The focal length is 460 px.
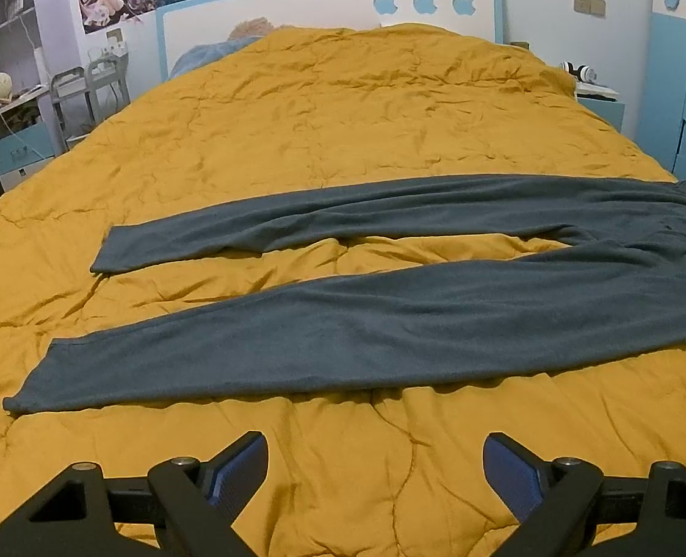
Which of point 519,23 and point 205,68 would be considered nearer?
point 205,68

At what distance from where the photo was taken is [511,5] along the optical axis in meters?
1.765

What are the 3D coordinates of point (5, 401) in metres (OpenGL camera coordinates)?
(-0.342, -0.110, -0.354)

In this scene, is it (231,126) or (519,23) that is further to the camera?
(519,23)

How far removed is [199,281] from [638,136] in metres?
2.411

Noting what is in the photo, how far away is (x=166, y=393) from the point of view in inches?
13.74

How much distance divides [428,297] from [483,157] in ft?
1.533

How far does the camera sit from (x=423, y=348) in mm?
366

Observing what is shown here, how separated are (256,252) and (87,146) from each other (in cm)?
78.2

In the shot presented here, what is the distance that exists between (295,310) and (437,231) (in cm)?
22.1

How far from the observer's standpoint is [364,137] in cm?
94.1

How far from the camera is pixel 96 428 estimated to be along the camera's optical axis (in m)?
0.323

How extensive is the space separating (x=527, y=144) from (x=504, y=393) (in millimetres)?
696

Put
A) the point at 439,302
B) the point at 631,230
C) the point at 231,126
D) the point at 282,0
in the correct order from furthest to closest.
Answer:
the point at 282,0, the point at 231,126, the point at 631,230, the point at 439,302

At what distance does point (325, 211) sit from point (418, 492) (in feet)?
1.450

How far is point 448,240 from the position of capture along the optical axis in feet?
1.764

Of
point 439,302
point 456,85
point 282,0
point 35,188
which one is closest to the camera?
point 439,302

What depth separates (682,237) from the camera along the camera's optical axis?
492mm

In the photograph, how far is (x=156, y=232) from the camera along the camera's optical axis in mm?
656

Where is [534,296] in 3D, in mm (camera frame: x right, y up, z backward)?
(188, -15, -424)

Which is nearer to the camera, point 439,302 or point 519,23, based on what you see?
point 439,302

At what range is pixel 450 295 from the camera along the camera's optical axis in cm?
44.2

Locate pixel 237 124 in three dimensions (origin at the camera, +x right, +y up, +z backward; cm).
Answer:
(-28.1, 40.8, -114.1)
